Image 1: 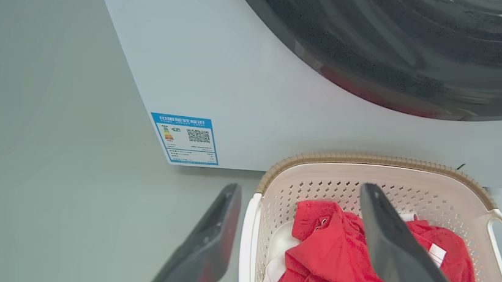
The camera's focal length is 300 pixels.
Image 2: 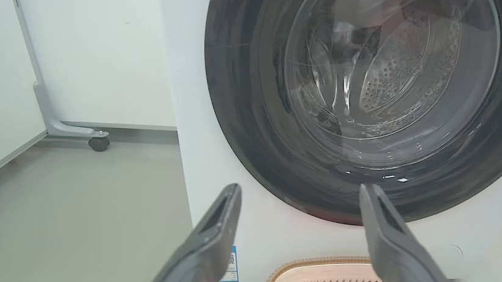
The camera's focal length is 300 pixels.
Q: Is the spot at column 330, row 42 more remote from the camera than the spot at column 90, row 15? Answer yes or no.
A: No
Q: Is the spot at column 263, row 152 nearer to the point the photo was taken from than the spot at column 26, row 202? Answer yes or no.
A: Yes
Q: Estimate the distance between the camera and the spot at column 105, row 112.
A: 128 centimeters
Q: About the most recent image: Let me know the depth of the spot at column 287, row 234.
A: 53 centimeters
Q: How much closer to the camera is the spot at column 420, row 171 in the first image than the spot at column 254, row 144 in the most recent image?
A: 11 centimeters
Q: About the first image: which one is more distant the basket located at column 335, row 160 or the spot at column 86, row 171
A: The spot at column 86, row 171
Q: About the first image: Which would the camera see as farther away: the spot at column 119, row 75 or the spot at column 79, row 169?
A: The spot at column 119, row 75
